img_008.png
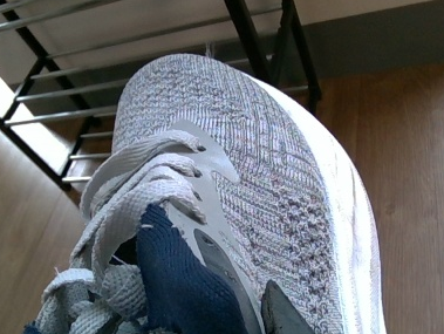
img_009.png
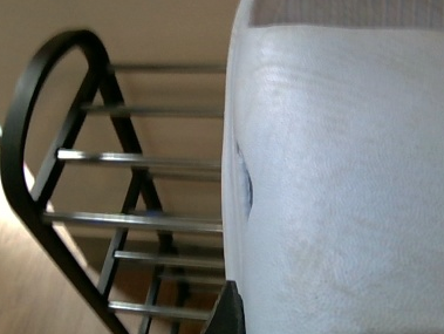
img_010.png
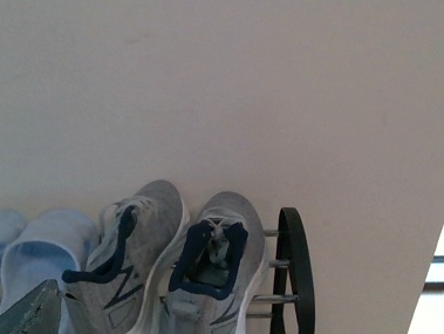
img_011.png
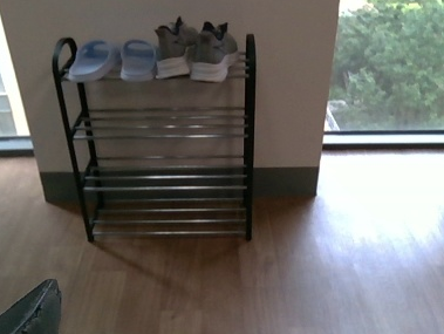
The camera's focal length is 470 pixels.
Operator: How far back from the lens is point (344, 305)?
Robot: Its depth is about 42.7 in.
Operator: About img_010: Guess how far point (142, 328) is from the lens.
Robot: I'd estimate 17.6 in.
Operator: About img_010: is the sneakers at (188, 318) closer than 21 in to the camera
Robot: Yes.
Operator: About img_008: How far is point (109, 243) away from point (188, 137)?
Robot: It's about 1.9 in.
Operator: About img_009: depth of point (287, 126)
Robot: 3.5 in from the camera.
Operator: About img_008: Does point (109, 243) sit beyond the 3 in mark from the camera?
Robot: Yes.
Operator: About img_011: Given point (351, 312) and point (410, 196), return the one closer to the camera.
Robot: Point (351, 312), by the look of it.
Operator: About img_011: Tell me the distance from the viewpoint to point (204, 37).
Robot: The camera is 44.7 in from point (204, 37).
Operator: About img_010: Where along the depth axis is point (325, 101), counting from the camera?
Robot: The camera is 22.9 in from point (325, 101).
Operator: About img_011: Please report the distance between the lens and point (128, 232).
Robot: Roughly 51.7 in.
